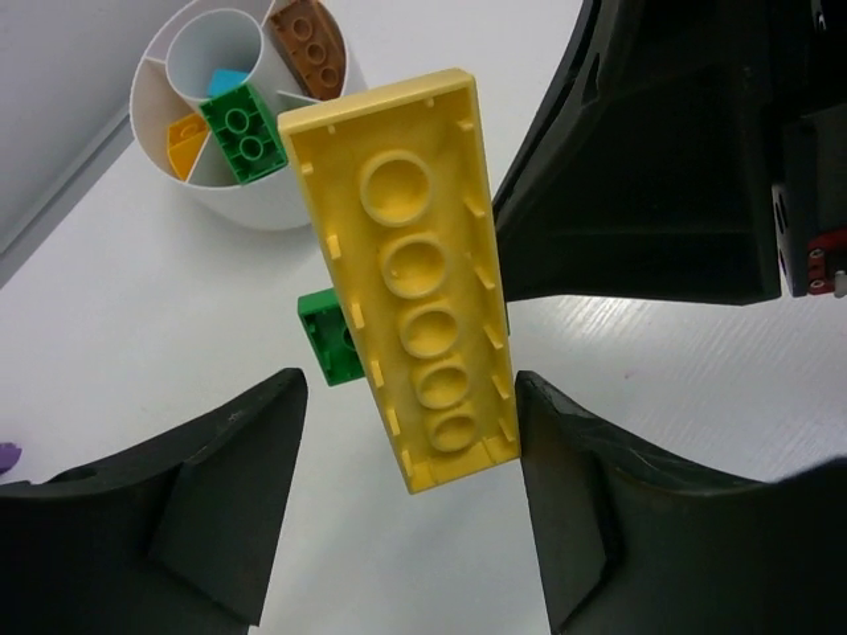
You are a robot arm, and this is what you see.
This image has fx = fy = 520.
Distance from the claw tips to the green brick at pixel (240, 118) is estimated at 0.219 m.
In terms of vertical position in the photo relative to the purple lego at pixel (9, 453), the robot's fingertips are further up.
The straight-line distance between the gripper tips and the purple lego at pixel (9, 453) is 0.402 m.
